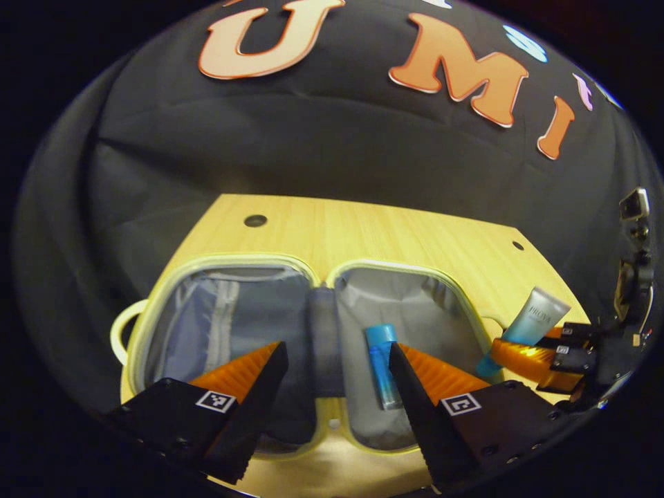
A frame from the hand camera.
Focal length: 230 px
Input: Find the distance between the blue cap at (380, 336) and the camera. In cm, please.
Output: 28.4 centimeters
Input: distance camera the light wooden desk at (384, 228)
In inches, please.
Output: 23.0 inches
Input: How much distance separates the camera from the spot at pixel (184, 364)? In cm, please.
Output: 19.5 centimeters
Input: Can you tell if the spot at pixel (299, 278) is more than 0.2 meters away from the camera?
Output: yes
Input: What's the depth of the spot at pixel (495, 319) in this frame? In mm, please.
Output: 355 millimeters
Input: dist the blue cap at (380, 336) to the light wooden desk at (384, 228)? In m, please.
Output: 0.370 meters
